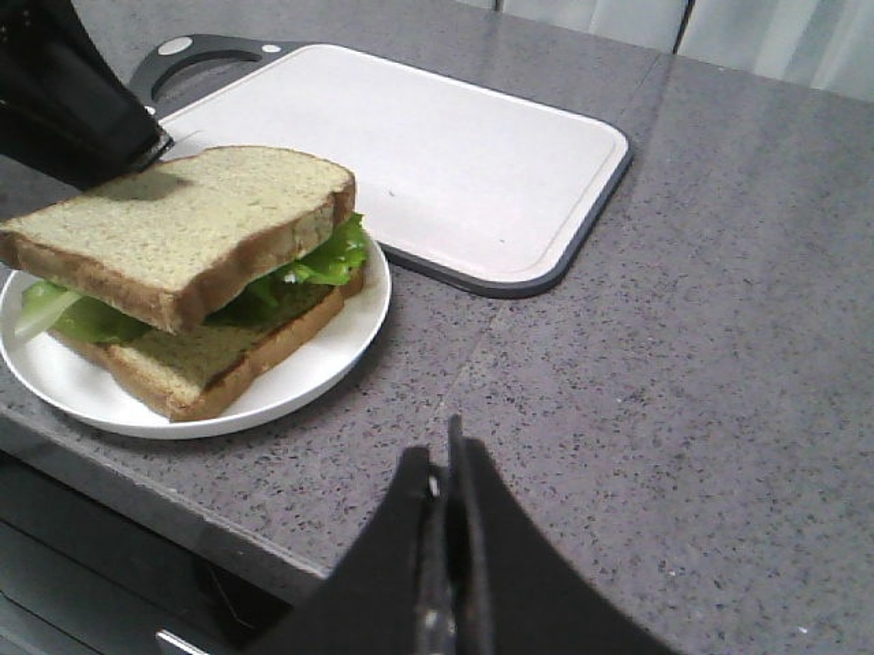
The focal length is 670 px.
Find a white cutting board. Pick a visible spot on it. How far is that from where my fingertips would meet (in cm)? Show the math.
Where the fingertips would meet: at (450, 496), depth ≈ 11.7 cm
White cutting board: at (484, 184), depth ≈ 45.5 cm
Ahead = object depth - fingertip depth = 45.5 - 11.7 = 33.8 cm
Right of the fingertips ≈ 3.2 cm
Down from the fingertips ≈ -11.8 cm
Distance = sqrt(ahead^2 + right^2 + down^2) = sqrt(33.8^2 + 3.2^2 + (-11.8)^2) = 35.9 cm
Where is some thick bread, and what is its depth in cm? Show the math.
Location: (165, 242)
Edge pixels: (69, 286), (352, 178)
Size in pixels = sqrt((352 - 69)^2 + (286 - 178)^2) = 303 px
Real size ≈ 13.3 cm
Depth = focal length * real size / size in pixels = 670 * 13.3 / 303 = 29.4 cm
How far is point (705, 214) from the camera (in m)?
0.463
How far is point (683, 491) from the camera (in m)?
0.295
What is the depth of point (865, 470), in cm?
31.3
